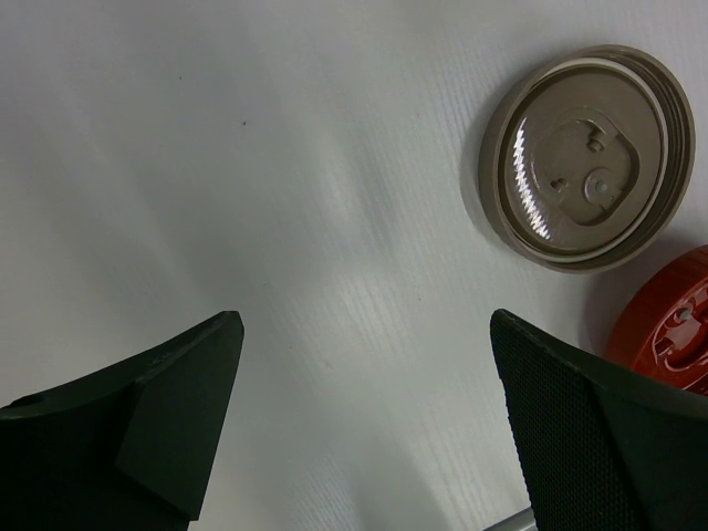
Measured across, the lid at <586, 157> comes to 4.6 inches.
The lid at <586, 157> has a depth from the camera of 9.1 inches.
